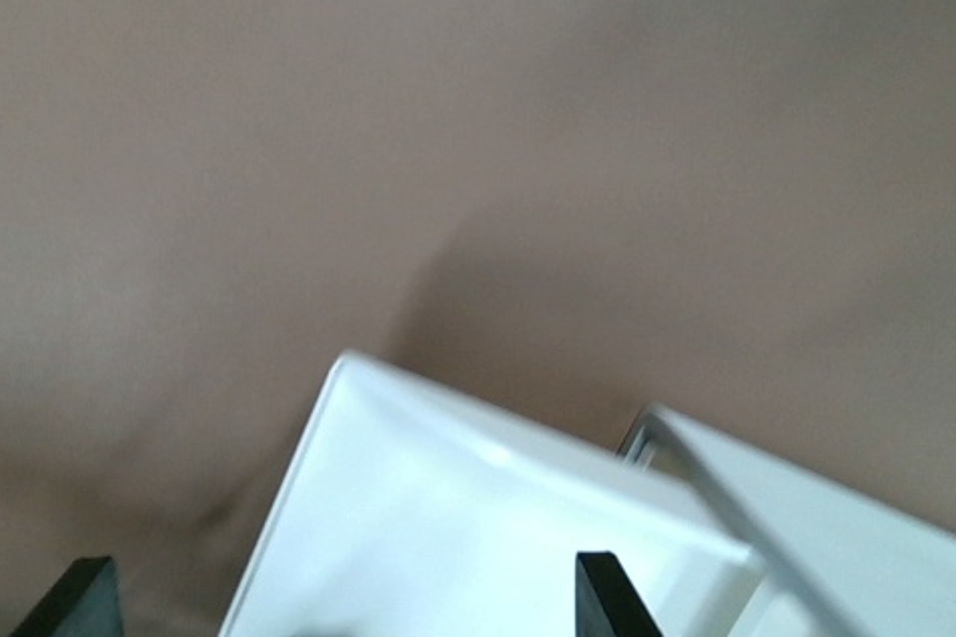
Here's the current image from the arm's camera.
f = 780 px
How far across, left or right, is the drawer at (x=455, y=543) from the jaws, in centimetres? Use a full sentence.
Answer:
The sideways correction needed to align the end effector with the drawer at (x=455, y=543) is 4.1 cm right.
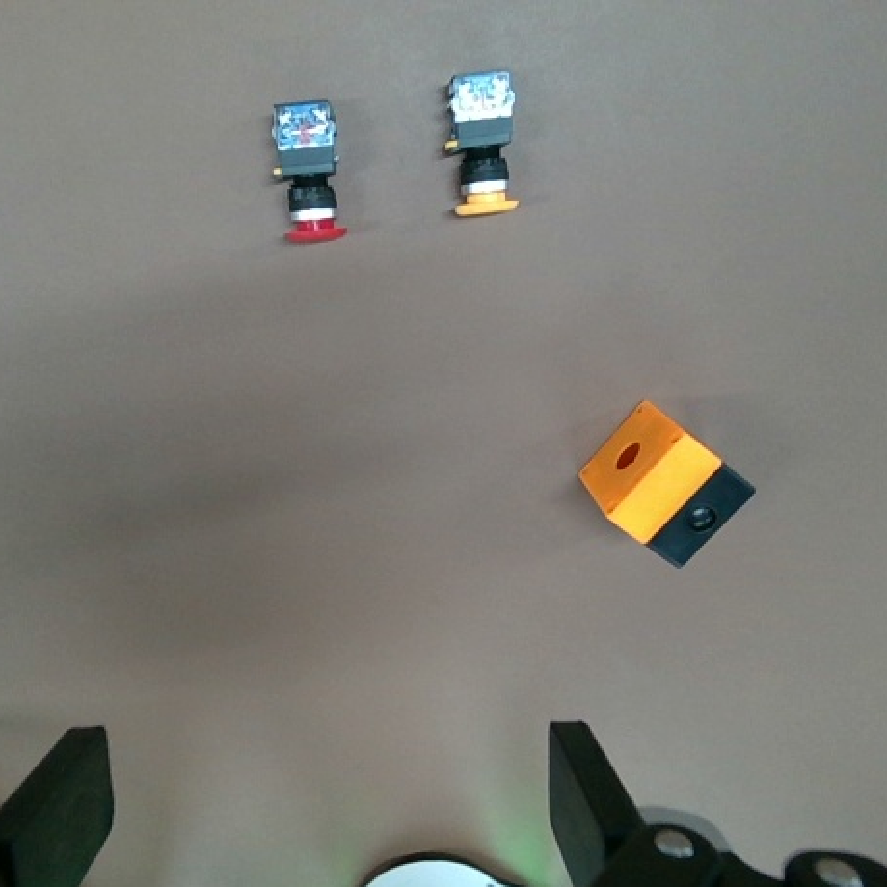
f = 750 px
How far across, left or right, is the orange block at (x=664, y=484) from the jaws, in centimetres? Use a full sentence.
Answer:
The sideways correction needed to align the end effector with the orange block at (x=664, y=484) is 19.3 cm right.
